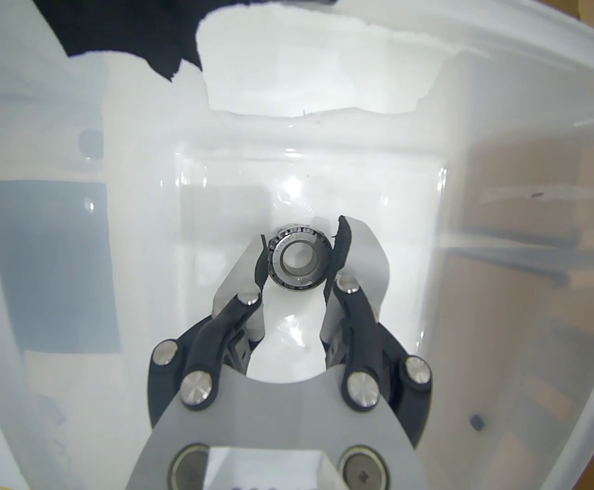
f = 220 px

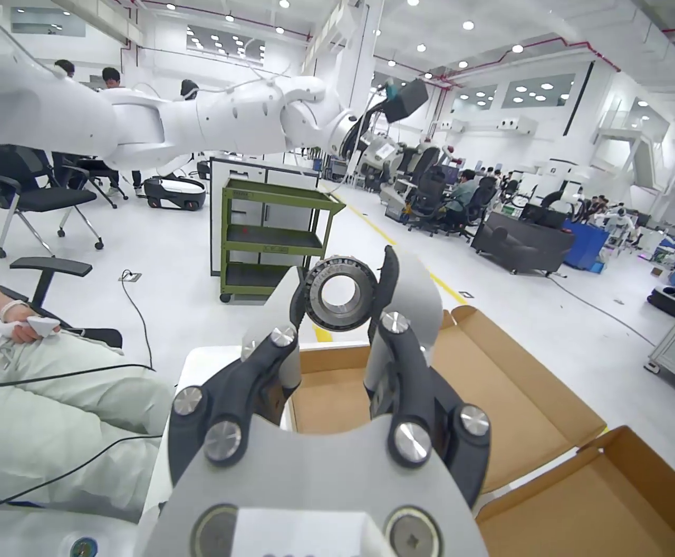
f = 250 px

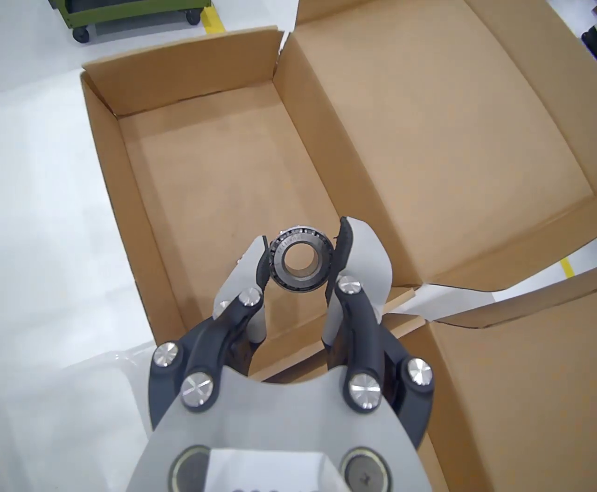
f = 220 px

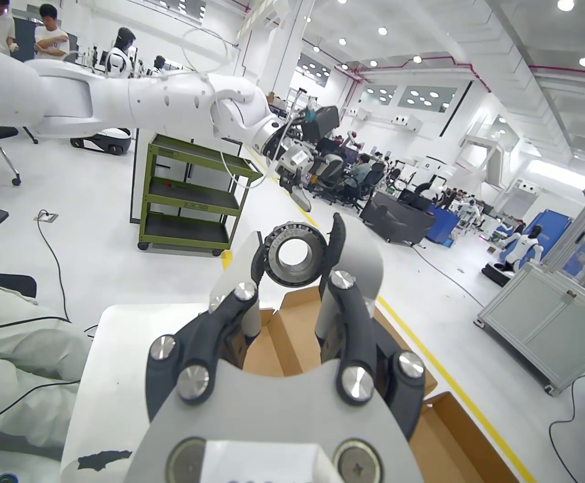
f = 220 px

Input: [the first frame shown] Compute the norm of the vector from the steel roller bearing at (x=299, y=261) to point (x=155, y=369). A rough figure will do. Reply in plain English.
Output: I'd say 8 centimeters.
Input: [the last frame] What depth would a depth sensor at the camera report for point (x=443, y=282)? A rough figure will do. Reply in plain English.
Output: The depth is 284 centimeters.
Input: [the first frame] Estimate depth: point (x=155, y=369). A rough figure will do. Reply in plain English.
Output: The depth is 7 centimeters.
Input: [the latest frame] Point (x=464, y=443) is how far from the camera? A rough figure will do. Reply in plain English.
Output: 31 centimeters, roughly.
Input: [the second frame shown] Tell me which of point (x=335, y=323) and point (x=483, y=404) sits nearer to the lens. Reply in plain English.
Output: It looks like point (x=335, y=323) is nearer.
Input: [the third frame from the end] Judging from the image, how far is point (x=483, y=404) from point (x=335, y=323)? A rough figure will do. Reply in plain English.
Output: Around 48 centimeters, point to point.
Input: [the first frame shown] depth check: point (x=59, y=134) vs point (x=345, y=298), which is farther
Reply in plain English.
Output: Probably point (x=59, y=134).
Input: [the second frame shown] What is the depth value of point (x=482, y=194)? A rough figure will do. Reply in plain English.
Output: I'd estimate 372 centimeters.
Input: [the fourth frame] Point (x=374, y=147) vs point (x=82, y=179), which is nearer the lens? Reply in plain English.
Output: Point (x=82, y=179) is nearer the lens.
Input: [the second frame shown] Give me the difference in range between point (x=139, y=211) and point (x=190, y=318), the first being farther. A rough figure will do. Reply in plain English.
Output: Something like 135 centimeters.
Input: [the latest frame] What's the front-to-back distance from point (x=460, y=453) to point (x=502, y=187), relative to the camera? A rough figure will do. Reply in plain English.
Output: Point (x=502, y=187) sits 444 centimeters further back.
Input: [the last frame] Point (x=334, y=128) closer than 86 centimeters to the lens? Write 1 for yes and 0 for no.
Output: 1
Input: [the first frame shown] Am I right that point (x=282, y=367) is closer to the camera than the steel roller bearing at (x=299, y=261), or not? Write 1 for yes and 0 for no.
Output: 0
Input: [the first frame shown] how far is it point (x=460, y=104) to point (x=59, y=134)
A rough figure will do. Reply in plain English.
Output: About 25 centimeters, straight-line.
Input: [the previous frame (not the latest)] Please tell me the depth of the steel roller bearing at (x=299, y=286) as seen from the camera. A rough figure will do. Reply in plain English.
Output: Maybe 12 centimeters.
